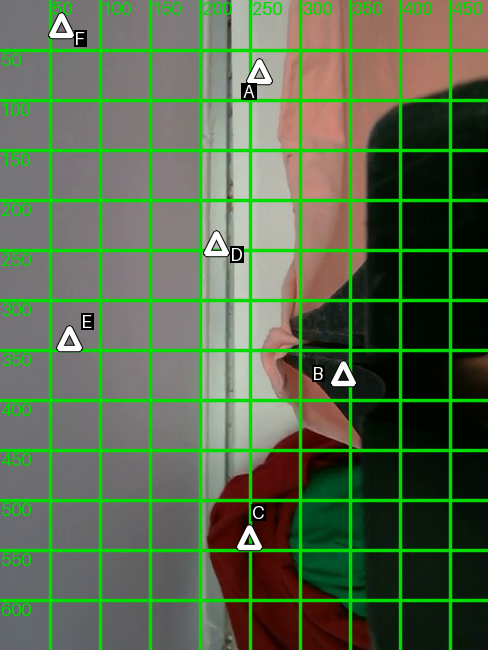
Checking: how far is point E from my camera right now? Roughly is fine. 11 in
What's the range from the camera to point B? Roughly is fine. 4 in
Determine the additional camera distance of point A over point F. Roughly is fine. 6 in
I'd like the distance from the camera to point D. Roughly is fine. 18 in
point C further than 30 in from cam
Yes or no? no
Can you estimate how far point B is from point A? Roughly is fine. 17 in
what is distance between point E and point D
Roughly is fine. 9 in
